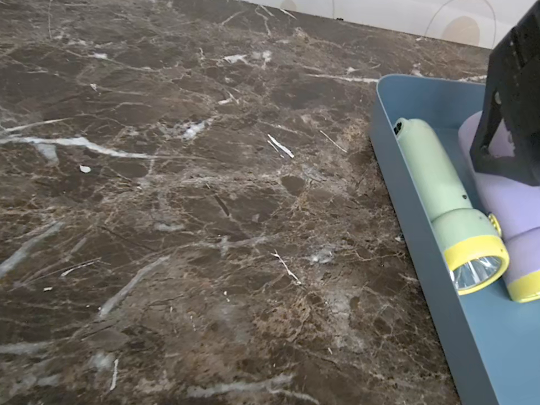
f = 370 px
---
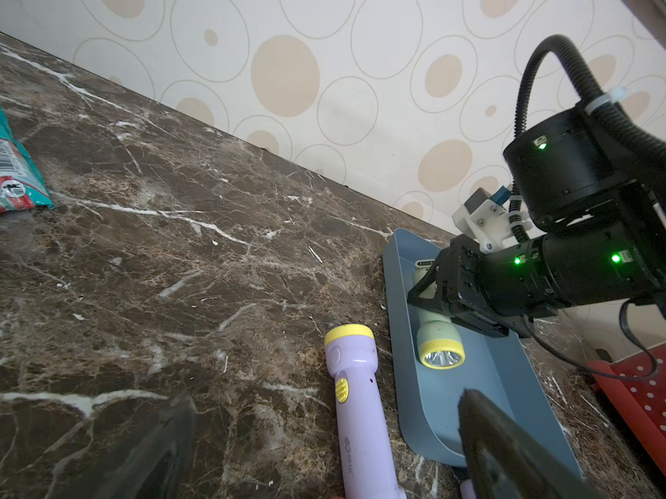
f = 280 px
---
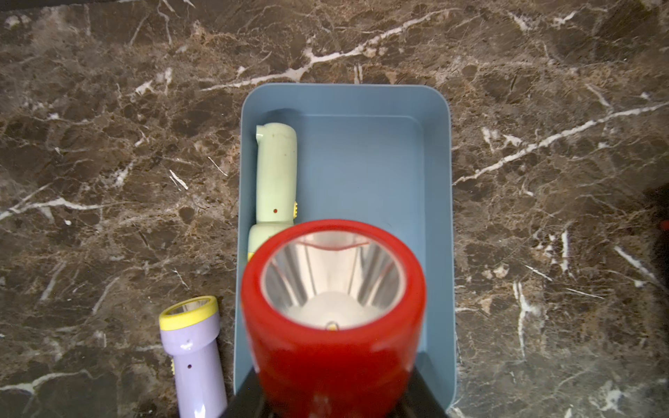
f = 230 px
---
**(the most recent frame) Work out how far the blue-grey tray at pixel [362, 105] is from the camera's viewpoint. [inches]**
9.3

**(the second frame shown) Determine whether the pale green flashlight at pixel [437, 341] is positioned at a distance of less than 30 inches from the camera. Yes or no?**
yes

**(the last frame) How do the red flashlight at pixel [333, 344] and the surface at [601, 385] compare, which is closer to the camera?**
red flashlight at pixel [333, 344]

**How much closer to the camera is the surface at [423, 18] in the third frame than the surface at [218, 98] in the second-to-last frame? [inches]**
7.0

